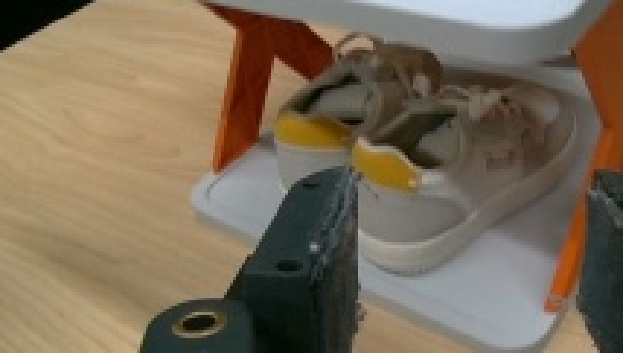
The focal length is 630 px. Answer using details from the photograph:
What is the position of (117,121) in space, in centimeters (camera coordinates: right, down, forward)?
(-14.6, -4.2, 52.2)

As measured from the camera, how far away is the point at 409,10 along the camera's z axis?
0.197 metres

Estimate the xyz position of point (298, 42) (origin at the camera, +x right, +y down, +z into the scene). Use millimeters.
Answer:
(-7, -91, 443)

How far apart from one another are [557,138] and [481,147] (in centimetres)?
6.6

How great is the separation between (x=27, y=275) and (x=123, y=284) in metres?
0.065

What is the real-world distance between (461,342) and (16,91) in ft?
1.521

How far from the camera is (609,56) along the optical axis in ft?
0.771

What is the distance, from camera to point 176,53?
59.0 cm

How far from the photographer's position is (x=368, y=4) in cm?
20.6

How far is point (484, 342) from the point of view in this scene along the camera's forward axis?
282mm

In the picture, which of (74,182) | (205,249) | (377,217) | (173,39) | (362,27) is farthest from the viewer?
(173,39)

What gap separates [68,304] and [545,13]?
0.309m

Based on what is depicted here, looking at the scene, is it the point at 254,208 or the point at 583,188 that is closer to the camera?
the point at 583,188

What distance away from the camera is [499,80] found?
37.5 cm

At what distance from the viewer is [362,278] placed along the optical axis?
331 millimetres

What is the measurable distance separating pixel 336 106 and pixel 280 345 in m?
0.299

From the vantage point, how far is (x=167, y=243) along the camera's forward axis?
1.317 feet

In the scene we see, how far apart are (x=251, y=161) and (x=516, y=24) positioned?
0.897ft

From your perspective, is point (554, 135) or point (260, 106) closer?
point (554, 135)

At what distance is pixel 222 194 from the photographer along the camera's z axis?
1.352ft

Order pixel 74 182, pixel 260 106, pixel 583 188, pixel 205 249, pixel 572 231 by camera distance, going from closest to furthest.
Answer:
pixel 572 231 → pixel 583 188 → pixel 205 249 → pixel 260 106 → pixel 74 182

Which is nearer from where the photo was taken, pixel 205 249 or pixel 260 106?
pixel 205 249

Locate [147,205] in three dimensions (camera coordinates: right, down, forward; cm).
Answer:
(-10.4, 1.9, 43.4)
